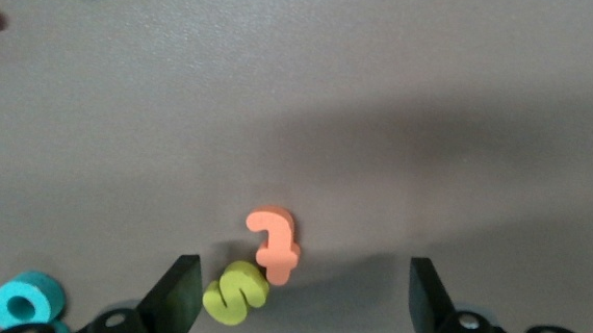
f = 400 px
Operator: How far is the teal letter @ x=26, y=303 from where the fingertips are (centimeters)?
Robot: 12.2
